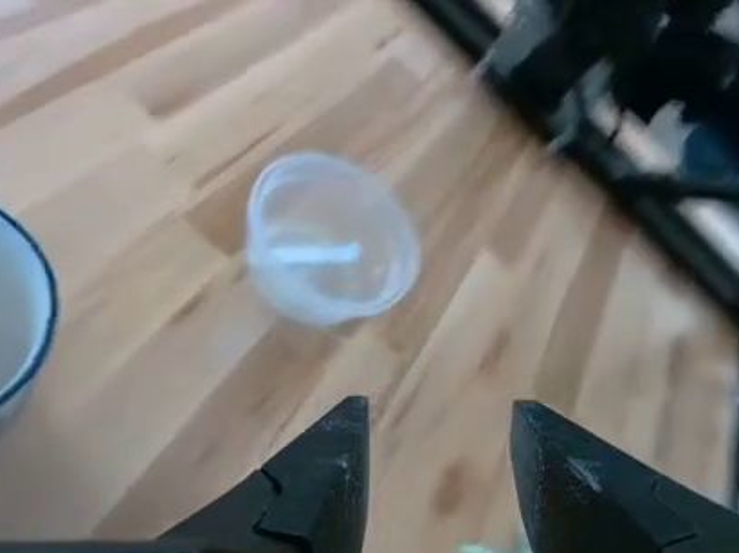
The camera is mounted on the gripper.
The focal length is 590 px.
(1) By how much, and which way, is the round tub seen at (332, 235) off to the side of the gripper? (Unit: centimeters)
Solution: Left 5.5cm.
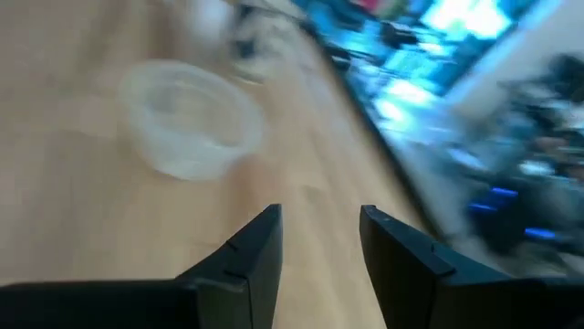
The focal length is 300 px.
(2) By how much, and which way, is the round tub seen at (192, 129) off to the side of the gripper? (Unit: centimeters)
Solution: Left 11.2cm.
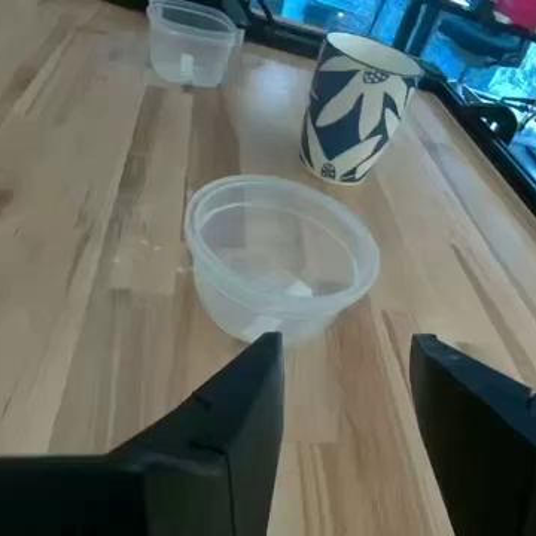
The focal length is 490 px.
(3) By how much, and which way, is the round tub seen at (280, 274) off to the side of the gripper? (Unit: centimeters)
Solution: Left 2.6cm.
